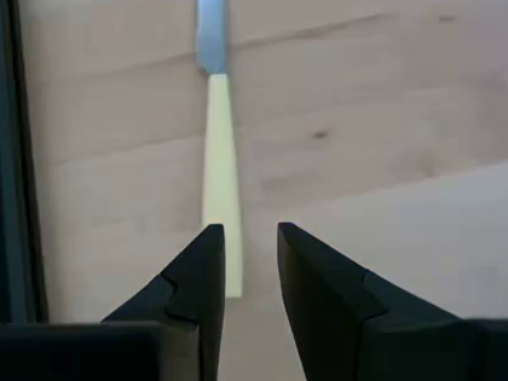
Distance from the jaw tips to the knife at (x=221, y=175) along the approach axis (inches)? -> 3.4 inches
By how much, and which way, is the knife at (x=221, y=175) off to the side of the gripper (inches)? -> left 0.2 inches
